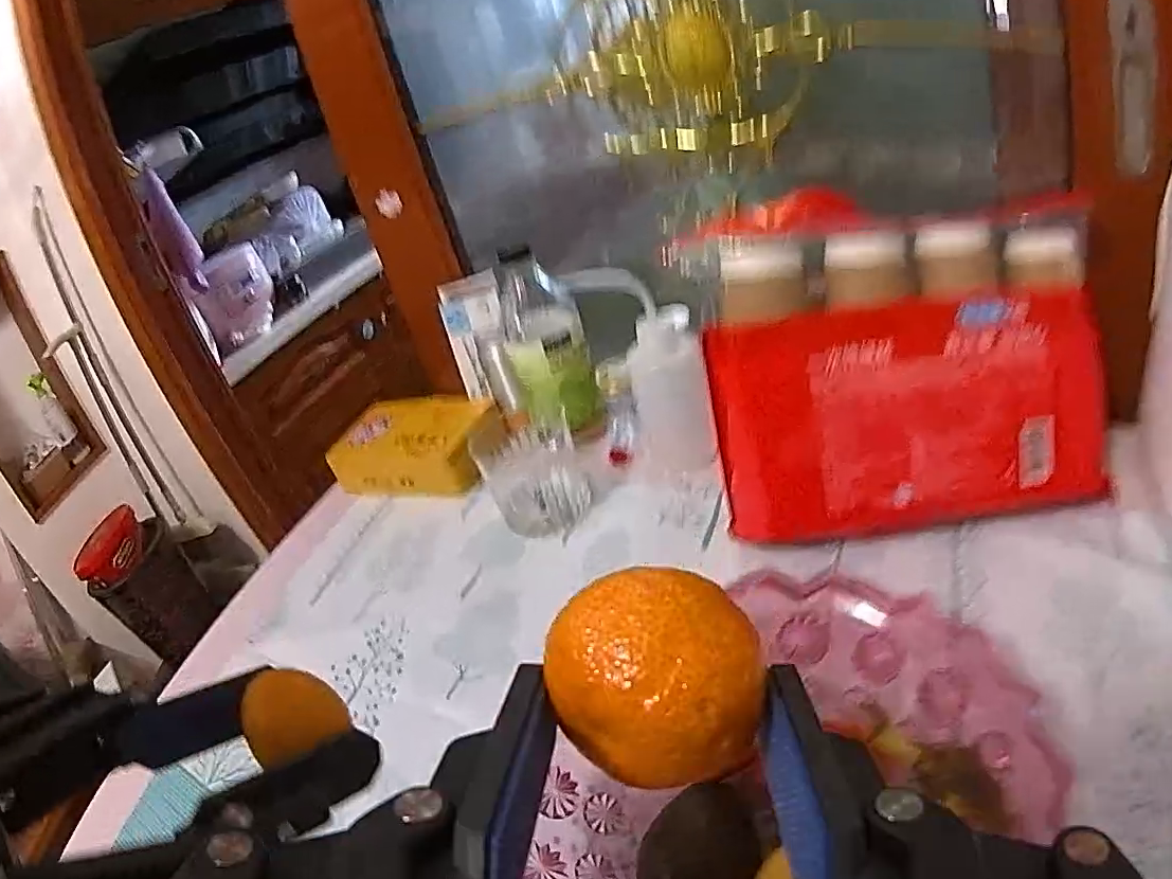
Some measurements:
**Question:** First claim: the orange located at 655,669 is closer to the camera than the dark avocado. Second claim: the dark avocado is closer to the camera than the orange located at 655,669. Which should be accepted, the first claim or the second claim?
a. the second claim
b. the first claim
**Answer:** b

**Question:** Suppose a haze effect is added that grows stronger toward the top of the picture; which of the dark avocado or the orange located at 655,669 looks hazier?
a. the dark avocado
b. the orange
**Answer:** b

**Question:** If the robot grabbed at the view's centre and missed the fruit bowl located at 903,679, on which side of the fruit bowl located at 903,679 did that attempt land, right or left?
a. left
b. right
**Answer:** a

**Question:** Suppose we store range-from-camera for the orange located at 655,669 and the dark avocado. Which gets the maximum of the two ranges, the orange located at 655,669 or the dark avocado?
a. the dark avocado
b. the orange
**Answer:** a

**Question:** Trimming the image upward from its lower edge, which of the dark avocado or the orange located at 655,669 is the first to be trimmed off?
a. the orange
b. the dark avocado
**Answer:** b

